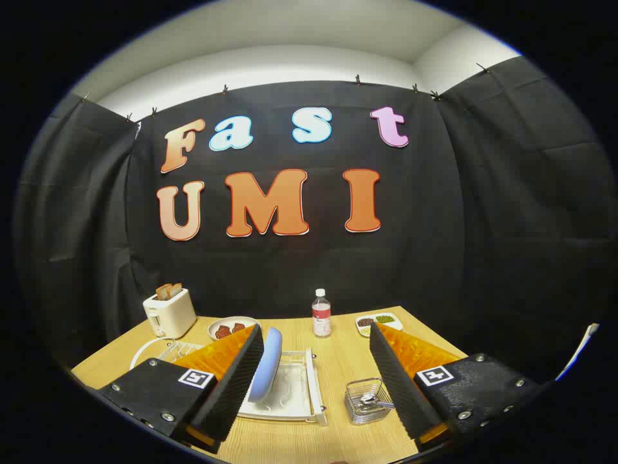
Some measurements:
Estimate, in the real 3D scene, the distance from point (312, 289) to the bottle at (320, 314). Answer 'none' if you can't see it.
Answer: Somewhere around 270 mm.
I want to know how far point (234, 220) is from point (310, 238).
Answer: 317 mm
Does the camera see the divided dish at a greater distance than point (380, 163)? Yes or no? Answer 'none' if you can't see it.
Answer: No.
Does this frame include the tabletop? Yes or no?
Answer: Yes.
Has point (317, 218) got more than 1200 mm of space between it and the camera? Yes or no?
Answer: No.
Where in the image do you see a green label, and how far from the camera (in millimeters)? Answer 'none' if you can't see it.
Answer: none
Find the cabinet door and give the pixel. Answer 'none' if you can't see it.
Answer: none
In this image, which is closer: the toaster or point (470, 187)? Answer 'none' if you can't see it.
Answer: That would be the toaster.
